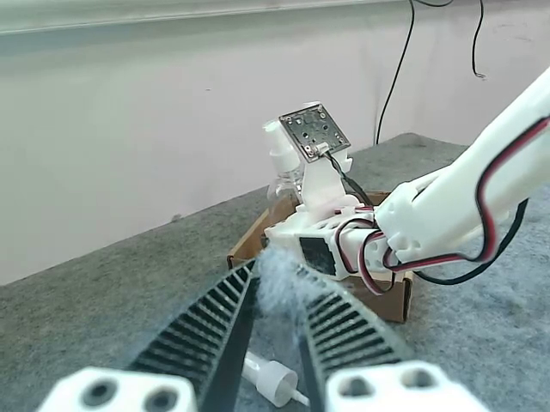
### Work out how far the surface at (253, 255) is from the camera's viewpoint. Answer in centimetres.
Approximately 37 cm.

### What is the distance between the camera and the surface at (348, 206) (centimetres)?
Around 27 cm.

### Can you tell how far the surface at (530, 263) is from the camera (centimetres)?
It's 34 cm away.

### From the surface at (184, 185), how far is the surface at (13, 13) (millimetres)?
Just about 247 mm.

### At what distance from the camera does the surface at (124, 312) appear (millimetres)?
349 mm, roughly.

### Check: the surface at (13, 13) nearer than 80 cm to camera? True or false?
True.

